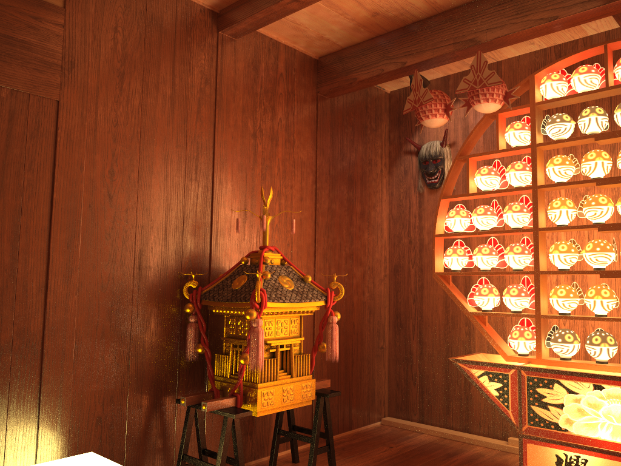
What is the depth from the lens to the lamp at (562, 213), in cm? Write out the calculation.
Opposite edges: (547, 211), (577, 211)
True size across the line of sight ≈ 15.2 cm
Apparent size = 577 - 547 = 30 px
Focal length ≈ 540 px
Depth = focal length × true size / apparent size = 540 × 15.2 / 30 = 273.6 cm
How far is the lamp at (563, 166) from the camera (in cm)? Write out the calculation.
Opposite edges: (545, 168), (580, 168)
True size across the line of sight ≈ 18.0 cm
Apparent size = 580 - 545 = 35 px
Depth = focal length × true size / apparent size = 540 × 18.0 / 35 = 277.7 cm
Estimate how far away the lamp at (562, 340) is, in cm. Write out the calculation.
Opposite edges: (550, 330), (576, 353)
True size across the line of sight ≈ 17.4 cm
Apparent size = √((576 - 550)² + (353 - 330)²) = 35 px
Depth = focal length × true size / apparent size = 540 × 17.4 / 35 = 268.5 cm
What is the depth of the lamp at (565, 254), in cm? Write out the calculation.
Opposite edges: (548, 255), (582, 255)
True size across the line of sight ≈ 16.9 cm
Apparent size = 582 - 548 = 34 px
Depth = focal length × true size / apparent size = 540 × 16.9 / 34 = 268.4 cm
